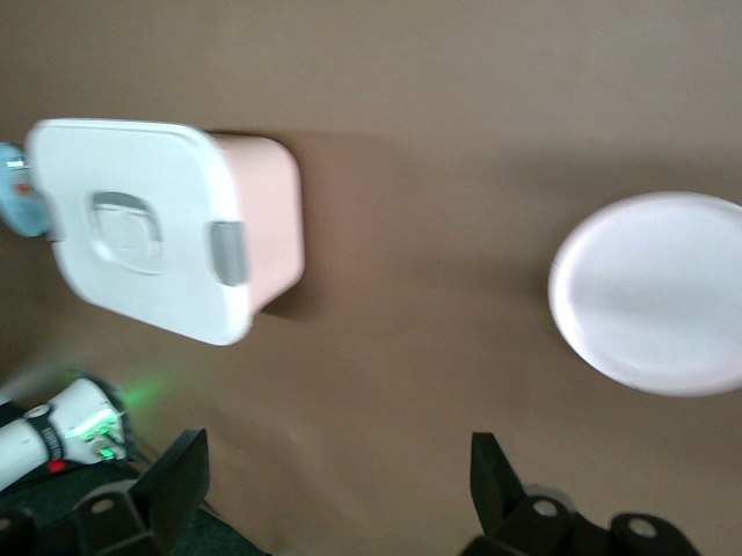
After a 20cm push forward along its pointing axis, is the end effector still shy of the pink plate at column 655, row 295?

Yes

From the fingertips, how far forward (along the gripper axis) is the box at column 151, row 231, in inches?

13.1in

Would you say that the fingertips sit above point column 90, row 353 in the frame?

No

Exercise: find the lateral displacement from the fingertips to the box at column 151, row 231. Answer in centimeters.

Left by 22.8cm

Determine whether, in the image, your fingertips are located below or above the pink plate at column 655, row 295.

Below

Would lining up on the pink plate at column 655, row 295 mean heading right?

Yes

